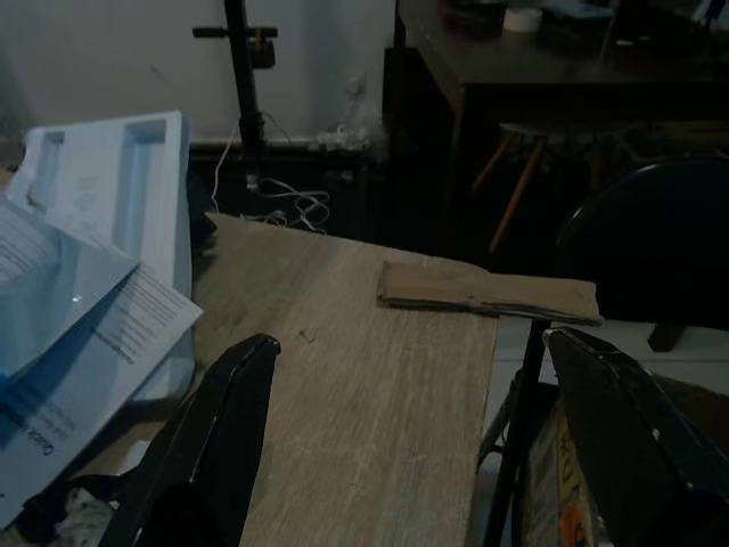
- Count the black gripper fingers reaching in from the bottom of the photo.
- Two gripper fingers
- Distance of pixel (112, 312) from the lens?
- 250 millimetres
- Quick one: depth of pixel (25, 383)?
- 234 millimetres
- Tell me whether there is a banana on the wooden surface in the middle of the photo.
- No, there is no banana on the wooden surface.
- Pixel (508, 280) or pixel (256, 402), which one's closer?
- pixel (256, 402)
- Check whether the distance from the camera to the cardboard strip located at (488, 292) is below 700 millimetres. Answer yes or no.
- yes
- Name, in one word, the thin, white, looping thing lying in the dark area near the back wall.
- Cable
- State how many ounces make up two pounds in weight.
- 32 ounces
